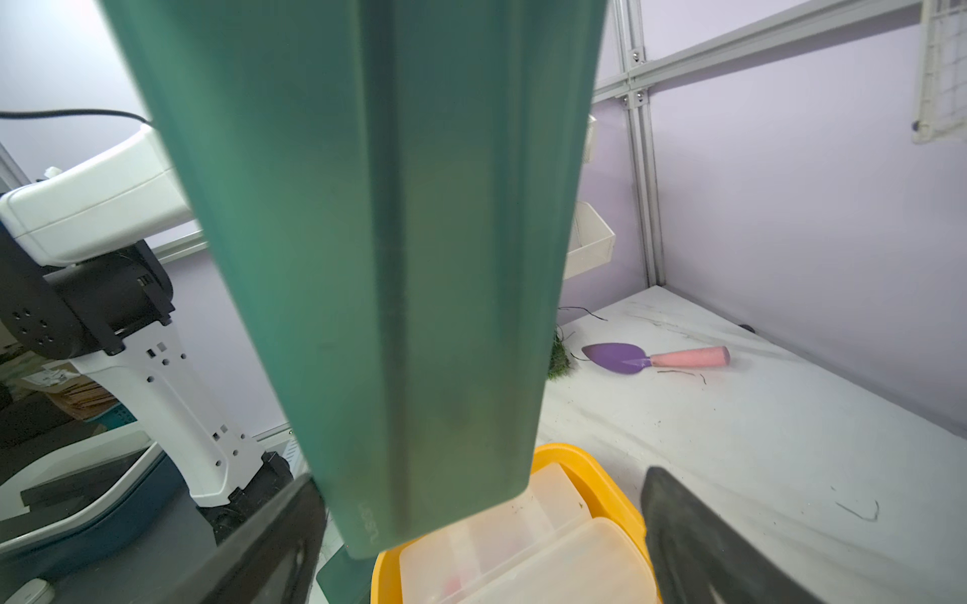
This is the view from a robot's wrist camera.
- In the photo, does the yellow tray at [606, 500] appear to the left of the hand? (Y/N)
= N
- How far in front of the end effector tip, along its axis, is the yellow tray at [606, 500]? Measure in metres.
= 0.154
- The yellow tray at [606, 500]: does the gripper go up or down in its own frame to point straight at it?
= down
